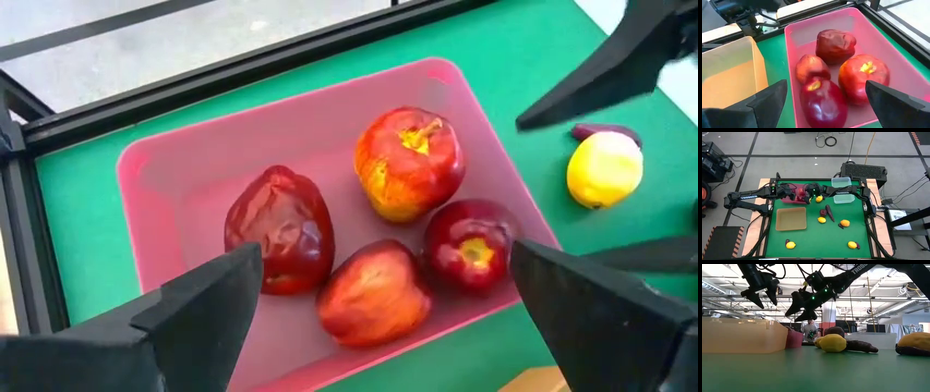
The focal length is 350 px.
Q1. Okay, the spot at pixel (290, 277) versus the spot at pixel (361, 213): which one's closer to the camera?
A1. The spot at pixel (290, 277) is closest.

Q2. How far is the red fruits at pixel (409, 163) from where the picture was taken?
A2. Roughly 22.8 cm from the viewpoint.

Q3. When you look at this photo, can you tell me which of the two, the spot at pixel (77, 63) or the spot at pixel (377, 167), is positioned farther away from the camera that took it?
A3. The more distant is the spot at pixel (77, 63).

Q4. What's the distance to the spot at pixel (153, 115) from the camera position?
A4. It's about 31.8 cm away.

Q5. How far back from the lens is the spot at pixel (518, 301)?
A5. Approximately 21.9 cm.

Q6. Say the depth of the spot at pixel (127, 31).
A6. The spot at pixel (127, 31) sits about 141.0 cm away.

